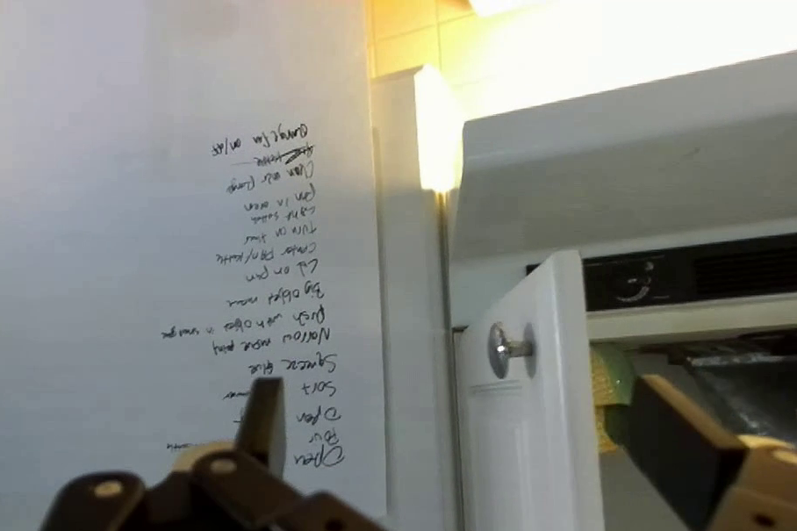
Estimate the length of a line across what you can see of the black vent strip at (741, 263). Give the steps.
Actual size: about 5.0 cm
Edges: (739, 240), (746, 297)
Apparent size = sqrt((746 - 739)^2 + (297 - 240)^2) = 57 px
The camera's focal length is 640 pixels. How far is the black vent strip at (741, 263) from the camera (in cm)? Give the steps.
Depth = focal length * actual size / apparent size = 640 * 5.0 / 57 = 56.1 cm
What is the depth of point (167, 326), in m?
0.82
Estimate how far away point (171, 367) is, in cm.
81.6
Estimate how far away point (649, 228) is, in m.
0.59
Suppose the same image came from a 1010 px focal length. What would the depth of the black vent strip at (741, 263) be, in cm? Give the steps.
Depth = focal length * actual size / apparent size = 1010 * 5.0 / 57 = 88.6 cm
